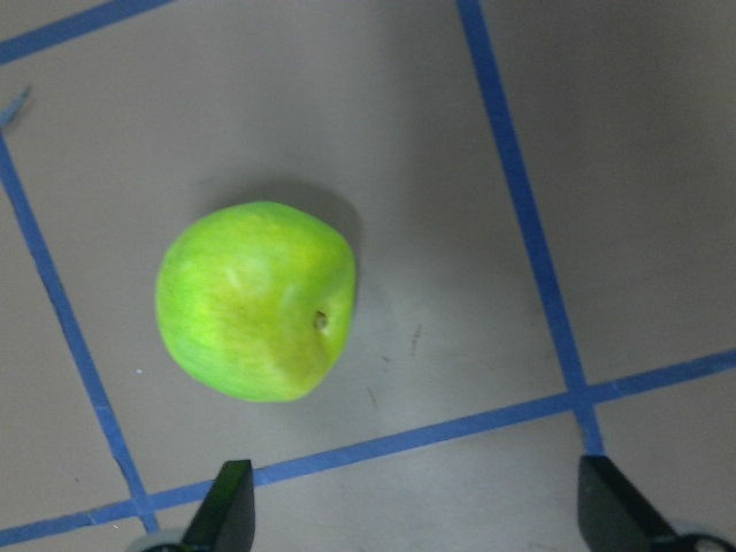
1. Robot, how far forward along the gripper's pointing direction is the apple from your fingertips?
0.050 meters
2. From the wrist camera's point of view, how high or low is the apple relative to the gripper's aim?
up by 0.051 meters
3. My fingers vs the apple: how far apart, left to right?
left by 0.057 meters
